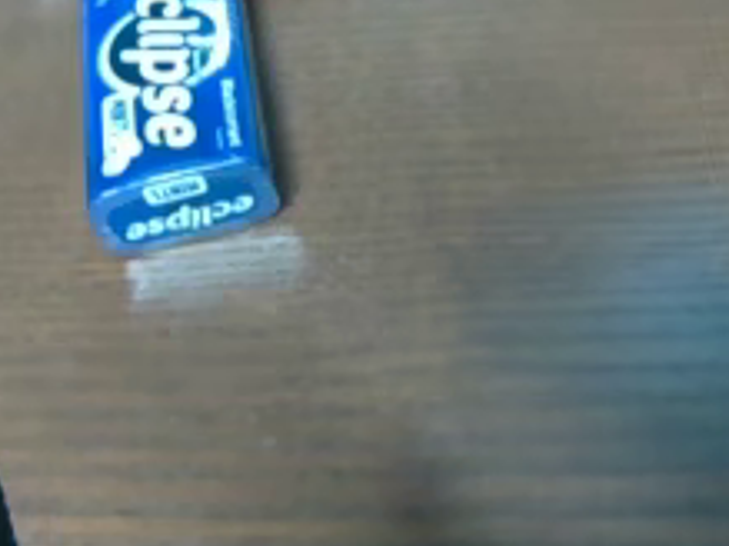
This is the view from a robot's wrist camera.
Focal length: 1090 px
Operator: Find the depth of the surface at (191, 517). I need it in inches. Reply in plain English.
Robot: Depth: 8.8 in.
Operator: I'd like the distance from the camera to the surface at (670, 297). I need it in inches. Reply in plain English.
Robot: 9.0 in, roughly.
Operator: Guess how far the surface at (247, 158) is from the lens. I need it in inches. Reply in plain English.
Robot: The surface at (247, 158) sits about 9.4 in away.
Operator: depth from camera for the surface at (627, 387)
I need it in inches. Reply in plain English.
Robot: Its depth is about 8.7 in.
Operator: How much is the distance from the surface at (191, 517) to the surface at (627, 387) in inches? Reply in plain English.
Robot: About 3.6 in apart.
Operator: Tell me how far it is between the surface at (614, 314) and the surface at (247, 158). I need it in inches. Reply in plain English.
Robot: Just about 3.4 in.
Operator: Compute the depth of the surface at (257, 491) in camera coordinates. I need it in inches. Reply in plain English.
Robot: It's 8.8 in away.
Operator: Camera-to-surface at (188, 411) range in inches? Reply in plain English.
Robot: Somewhere near 9.3 in.
